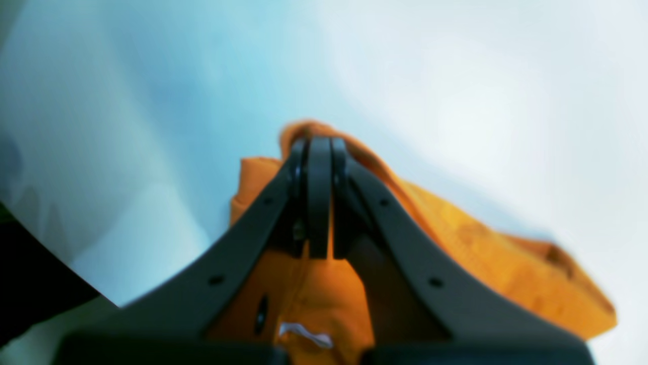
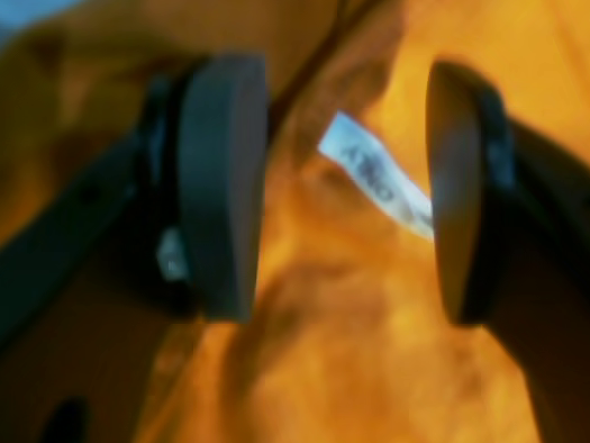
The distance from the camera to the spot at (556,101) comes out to 0.151 metres.
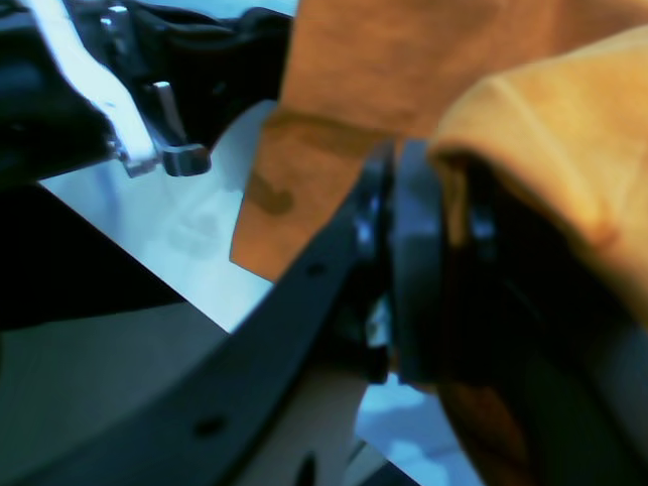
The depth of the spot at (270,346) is 0.072 metres.
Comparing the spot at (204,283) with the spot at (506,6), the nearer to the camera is the spot at (506,6).
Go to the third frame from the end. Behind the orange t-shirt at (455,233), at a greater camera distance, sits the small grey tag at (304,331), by 0.031 metres.
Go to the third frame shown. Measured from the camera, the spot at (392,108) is 0.239 metres away.
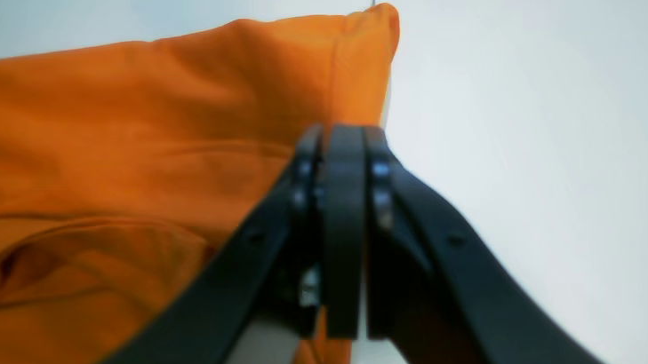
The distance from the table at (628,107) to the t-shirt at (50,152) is 0.222 metres.
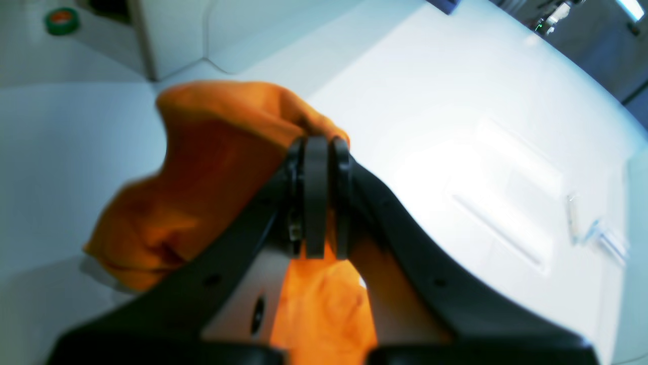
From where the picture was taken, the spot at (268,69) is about 0.496 metres away.
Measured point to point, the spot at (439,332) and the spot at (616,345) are 0.699 metres apart.
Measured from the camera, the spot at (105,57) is 0.401 metres away.
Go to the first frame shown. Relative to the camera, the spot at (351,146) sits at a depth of 0.186 metres.
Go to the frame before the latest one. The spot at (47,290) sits 0.180 metres from the camera.
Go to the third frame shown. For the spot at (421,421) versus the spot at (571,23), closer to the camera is the spot at (571,23).
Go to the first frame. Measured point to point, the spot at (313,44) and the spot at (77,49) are 0.243 metres apart.
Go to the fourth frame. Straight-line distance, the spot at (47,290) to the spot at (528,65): 0.203 metres.
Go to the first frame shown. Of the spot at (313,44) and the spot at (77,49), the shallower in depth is the spot at (313,44).
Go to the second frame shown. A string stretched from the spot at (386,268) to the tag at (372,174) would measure 0.028 metres.
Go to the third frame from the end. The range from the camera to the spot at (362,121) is 0.245 metres.
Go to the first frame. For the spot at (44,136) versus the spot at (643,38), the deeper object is the spot at (44,136).
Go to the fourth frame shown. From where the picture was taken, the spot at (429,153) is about 0.198 metres away.
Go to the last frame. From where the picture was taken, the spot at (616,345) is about 0.473 metres away.
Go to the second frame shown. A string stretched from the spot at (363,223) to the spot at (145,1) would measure 0.074 metres.
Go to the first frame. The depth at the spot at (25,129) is 0.305 metres.
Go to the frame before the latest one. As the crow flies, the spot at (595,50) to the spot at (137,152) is 0.184 metres.
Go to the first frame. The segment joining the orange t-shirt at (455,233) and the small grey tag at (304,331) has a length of 0.128 metres.
